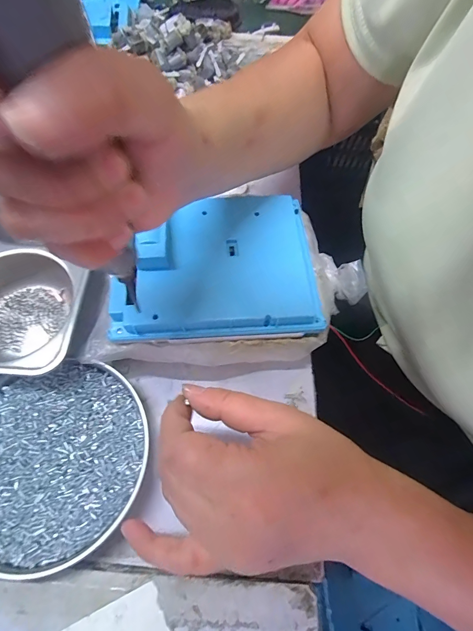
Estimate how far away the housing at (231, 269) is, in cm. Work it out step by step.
Opposite edges: (109, 291), (317, 283)
Physical span ≈ 16.7 cm
Span in the image = √((317 − 109)² + (291 − 283)²) = 208 px
Focal length ≈ 320 px
Distance = focal length × physical span / span in the image = 320 × 16.7 / 208 = 25.7 cm
